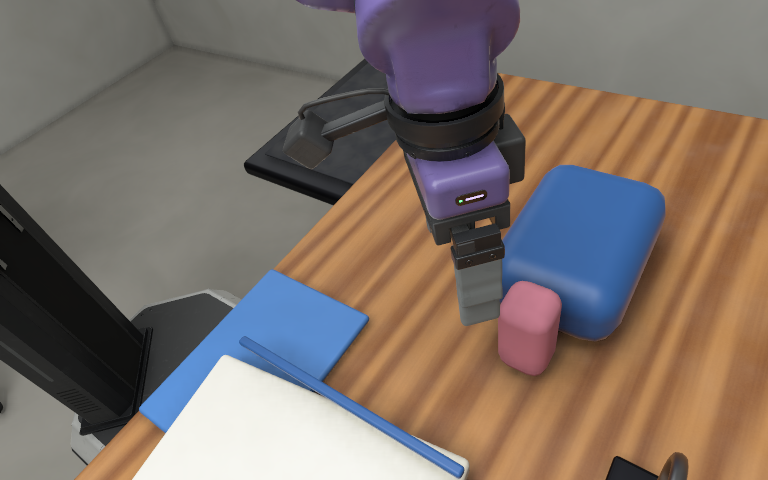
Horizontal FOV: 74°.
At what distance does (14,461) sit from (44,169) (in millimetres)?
1469

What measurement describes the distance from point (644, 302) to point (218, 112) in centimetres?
228.4

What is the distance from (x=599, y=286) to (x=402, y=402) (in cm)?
22.2

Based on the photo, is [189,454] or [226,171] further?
[226,171]

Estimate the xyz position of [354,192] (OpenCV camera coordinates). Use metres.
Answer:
(-0.043, -0.069, 0.745)

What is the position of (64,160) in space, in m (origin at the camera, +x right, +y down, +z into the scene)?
(-1.493, -0.372, 2.382)

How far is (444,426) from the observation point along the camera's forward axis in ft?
1.61

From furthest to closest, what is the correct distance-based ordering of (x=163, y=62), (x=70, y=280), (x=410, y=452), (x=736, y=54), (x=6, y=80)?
(x=163, y=62) > (x=6, y=80) > (x=736, y=54) > (x=70, y=280) > (x=410, y=452)

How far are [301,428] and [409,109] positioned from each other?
0.34 metres

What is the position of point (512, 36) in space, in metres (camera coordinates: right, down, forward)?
(0.063, -0.101, 0.252)

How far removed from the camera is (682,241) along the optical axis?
59.0 cm

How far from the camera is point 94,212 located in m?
2.07

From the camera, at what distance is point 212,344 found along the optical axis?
0.59 m

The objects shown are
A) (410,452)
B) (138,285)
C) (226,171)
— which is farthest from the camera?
(226,171)

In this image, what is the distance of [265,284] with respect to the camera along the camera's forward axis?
0.64 meters

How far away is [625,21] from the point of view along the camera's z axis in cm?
154.3

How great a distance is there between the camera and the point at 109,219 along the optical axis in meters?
2.02

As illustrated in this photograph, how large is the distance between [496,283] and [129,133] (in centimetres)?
253.8

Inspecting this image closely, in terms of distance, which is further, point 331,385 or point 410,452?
point 331,385

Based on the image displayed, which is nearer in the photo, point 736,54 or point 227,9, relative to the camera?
point 736,54

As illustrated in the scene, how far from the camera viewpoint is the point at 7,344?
0.87 m

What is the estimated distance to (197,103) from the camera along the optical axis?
99.95 inches

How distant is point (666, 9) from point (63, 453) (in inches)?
81.59
